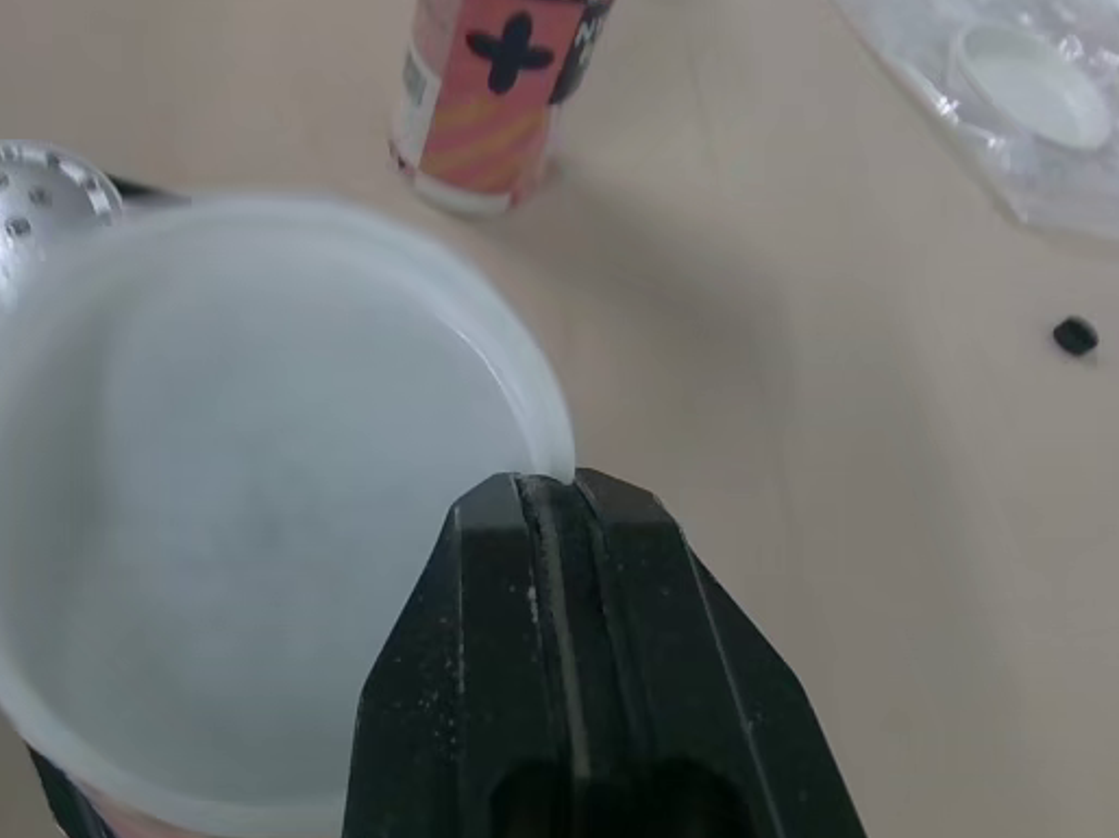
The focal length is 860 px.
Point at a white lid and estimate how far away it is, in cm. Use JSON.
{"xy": [205, 451], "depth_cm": 10.7}
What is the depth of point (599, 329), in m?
0.316
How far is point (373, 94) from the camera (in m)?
0.347
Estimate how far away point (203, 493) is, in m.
0.106
